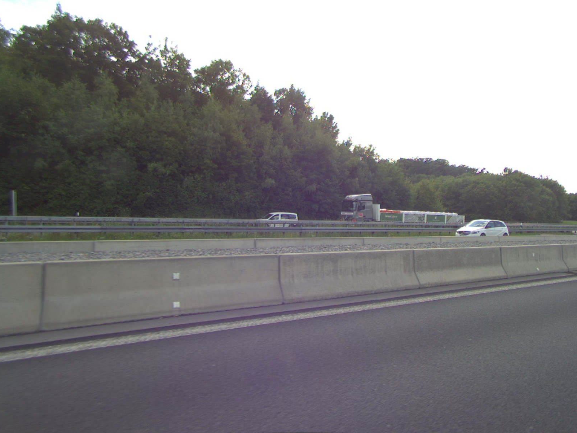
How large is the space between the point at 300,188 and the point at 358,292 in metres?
38.5

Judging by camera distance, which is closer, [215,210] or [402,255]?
[402,255]

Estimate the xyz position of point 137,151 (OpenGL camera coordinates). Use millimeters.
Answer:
(-14966, 6267, -36187)

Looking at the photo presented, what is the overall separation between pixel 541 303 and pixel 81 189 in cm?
3634

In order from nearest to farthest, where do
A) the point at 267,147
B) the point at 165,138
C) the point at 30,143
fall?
the point at 30,143
the point at 165,138
the point at 267,147

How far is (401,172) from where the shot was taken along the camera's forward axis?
191 feet

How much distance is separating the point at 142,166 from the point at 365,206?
2493 centimetres

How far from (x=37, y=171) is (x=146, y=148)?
373 inches

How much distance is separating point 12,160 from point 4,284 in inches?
1354

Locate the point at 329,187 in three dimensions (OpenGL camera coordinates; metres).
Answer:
(5.29, 3.59, -45.28)

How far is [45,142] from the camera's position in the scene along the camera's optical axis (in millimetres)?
34535

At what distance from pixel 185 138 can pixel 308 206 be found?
1721 cm

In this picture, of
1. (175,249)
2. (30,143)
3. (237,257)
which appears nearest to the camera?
(237,257)

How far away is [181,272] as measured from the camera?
5.72 meters

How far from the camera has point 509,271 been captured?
9820 millimetres

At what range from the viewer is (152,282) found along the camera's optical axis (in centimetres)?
552

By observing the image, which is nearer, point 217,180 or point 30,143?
point 30,143

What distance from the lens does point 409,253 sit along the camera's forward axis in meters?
8.11

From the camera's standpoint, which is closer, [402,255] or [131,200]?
[402,255]

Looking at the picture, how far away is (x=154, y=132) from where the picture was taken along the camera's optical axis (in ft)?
123

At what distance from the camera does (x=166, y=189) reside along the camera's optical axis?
37.5 m

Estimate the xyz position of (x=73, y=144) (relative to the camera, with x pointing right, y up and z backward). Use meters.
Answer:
(-20.01, 6.48, -34.21)

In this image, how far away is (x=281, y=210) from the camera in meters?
44.3
